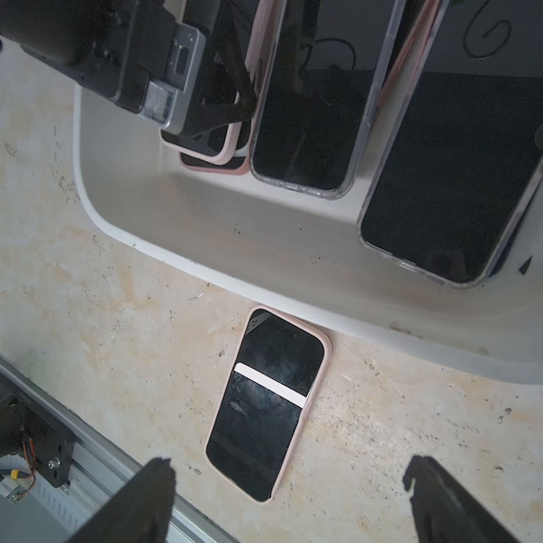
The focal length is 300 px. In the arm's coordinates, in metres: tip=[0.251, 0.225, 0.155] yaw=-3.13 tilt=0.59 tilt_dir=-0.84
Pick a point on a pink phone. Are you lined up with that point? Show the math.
Pink phone: pixel (283, 353)
Going straight down, the gripper lands at: (371, 354)
Error right in the image ≈ -0.068 m
Error up in the image ≈ -0.005 m
Image right, in the arm's axes = (cos(yaw), sin(yaw)) = (cos(-3.13), sin(-3.13)) = (-1.000, -0.012)
Image up, in the arm's axes = (-sin(yaw), cos(yaw)) = (0.012, -1.000)
Move = error right × image right + error up × image up = -0.068 × (-1.000, -0.012) + (-0.005) × (0.012, -1.000) = (0.068, 0.006) m
New position = tip + move = (0.251, 0.225) + (0.068, 0.006) = (0.319, 0.231) m
Distance to move = √(0.068² + 0.006²) = 0.068 m
Lined up (within 0.02 m)? 0.068 ≥ 0.02, so no
